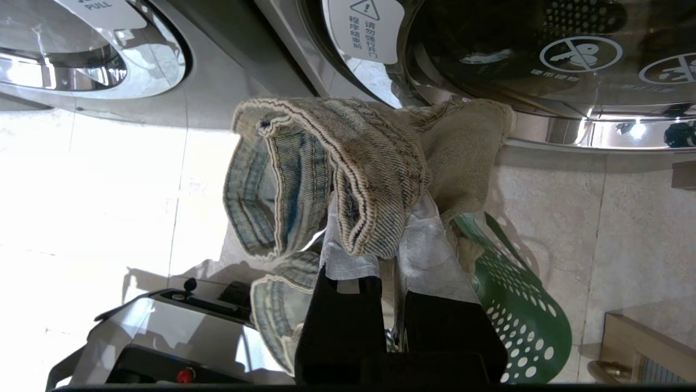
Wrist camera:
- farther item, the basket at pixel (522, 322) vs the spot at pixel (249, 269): The spot at pixel (249, 269)
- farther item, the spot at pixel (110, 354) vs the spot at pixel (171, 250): The spot at pixel (171, 250)
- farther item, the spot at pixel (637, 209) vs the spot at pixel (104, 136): The spot at pixel (104, 136)
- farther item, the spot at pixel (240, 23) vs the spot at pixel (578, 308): The spot at pixel (578, 308)
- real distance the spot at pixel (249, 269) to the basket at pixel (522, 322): 61.1 cm
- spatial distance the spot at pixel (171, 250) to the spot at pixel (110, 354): 29.3 cm
